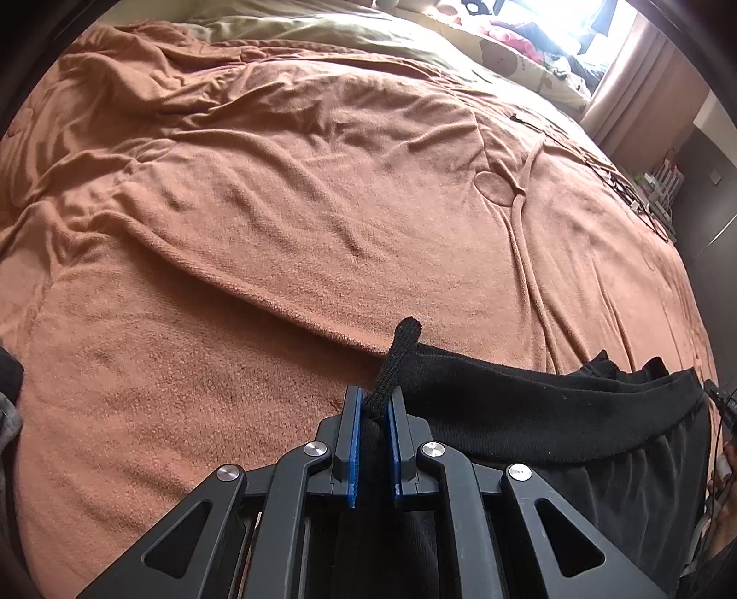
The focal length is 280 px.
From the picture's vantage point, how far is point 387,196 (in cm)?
22.1

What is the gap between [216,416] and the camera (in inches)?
4.56

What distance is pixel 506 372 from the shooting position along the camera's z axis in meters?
0.147

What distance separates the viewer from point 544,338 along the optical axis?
180mm

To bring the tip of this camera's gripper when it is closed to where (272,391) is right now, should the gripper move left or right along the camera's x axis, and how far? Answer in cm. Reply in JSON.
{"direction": "left", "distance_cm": 4.6}

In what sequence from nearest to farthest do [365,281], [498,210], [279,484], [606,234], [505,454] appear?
[279,484] → [505,454] → [365,281] → [498,210] → [606,234]

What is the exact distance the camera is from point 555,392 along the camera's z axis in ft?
0.444

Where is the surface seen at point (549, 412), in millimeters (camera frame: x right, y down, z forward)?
(99, 51, 129)

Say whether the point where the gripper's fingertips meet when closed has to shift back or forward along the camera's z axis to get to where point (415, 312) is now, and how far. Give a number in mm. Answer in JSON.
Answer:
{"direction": "forward", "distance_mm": 40}

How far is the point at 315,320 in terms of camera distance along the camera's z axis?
14.5 centimetres

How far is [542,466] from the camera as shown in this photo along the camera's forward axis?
0.116 m

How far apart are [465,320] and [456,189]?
0.501 feet

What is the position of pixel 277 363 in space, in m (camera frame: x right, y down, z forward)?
(-0.046, 0.021, 0.136)

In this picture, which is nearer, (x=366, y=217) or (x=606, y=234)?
(x=366, y=217)

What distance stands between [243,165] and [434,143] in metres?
0.209

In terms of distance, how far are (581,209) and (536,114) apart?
1.380ft

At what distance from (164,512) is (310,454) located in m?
0.095

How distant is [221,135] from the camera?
0.716ft

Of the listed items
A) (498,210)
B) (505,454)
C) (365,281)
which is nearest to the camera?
(505,454)

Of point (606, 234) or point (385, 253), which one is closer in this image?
point (385, 253)

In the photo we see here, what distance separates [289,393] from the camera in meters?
0.130

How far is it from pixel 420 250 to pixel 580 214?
28.4 cm

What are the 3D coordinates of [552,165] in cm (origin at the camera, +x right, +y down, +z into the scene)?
(27.6, -23.4, 31.8)

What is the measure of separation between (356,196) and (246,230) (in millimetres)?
92

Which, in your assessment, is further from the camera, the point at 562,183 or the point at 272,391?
the point at 562,183

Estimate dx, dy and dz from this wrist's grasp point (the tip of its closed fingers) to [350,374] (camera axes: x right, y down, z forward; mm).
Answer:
(-10, -7, 11)

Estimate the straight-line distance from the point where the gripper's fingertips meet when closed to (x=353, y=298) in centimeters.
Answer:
6.0
